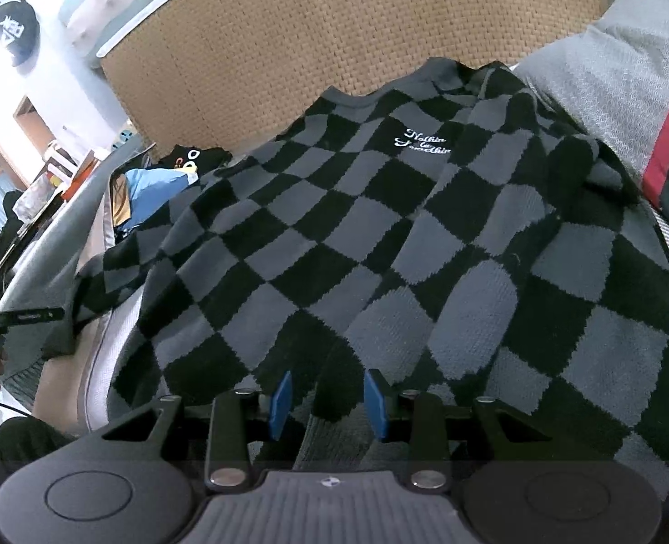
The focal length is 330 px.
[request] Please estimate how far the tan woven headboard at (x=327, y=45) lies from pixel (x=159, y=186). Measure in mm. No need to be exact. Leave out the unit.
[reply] 415
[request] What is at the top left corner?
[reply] It is a dark cap with a white design on it, partly cut off by the edge of the photo.
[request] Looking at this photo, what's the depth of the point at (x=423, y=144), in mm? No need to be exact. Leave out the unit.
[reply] 407
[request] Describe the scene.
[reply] A black and grey checkered sweater is spread out in front of a black gripper with blue-tipped fingers. Behind it is a tan woven surface, with grey fabric to the right. On the left are more clothes and assorted clutter, with a white wall and a dark cap beyond.
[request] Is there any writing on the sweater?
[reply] Yes, in white.
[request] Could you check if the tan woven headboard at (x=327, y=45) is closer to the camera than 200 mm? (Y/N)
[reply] N
